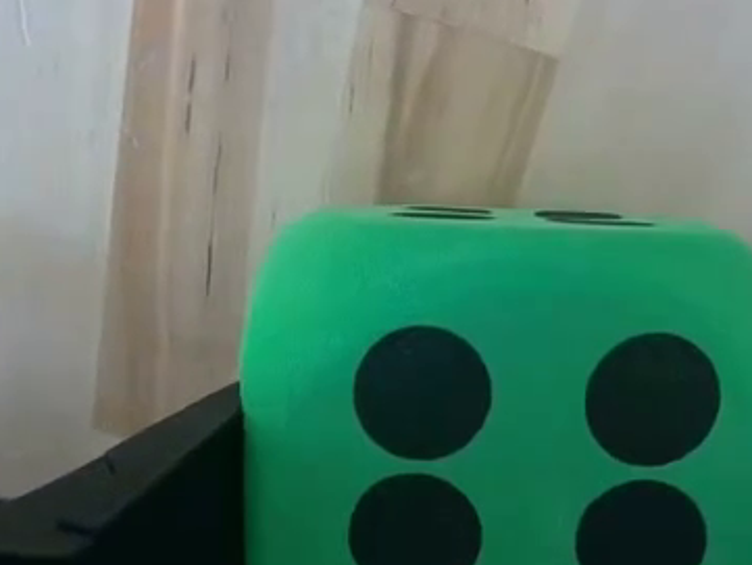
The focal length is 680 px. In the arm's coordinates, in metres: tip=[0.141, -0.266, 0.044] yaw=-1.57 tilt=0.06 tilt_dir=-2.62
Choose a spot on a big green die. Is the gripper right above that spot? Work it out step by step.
Big green die: pixel (519, 440)
Spot straight below the gripper: (520, 395)
Gap right in the image ≈ -0.003 m
Gap up in the image ≈ 0.010 m (measured in the arm's xy plane; from this camera angle, the point appears below the landing spot)
Image right, in the arm's axes = (cos(yaw), sin(yaw)) = (cos(-1.57), sin(-1.57)) = (0.001, -1.000)
Image up, in the arm's axes = (-sin(yaw), cos(yaw)) = (1.000, 0.001)
Move = gap right * image right + gap up * image up = -0.003 * (0.001, -1.000) + 0.010 * (1.000, 0.001) = (0.010, 0.003) m
Goal = tip + move = (0.141, -0.266) + (0.010, 0.003) = (0.151, -0.263) m
Distance to move = sqrt(0.010^2 + 0.003^2) = 0.010 m
Lined up (within 0.02 m)? 0.010 < 0.02, so yes
